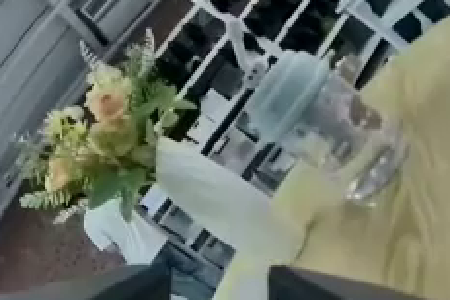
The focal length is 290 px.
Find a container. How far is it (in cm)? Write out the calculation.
Pixel: (304, 110)
Edges: (305, 161), (355, 91)
Span in pixels = √((355 - 305)² + (161 - 91)²) = 86 px
Real span ≈ 7.7 cm
Depth = focal length × real span / span in pixels = 290 × 7.7 / 86 = 26.0 cm
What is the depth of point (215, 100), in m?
2.679
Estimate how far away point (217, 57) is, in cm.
275.6
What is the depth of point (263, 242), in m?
0.297
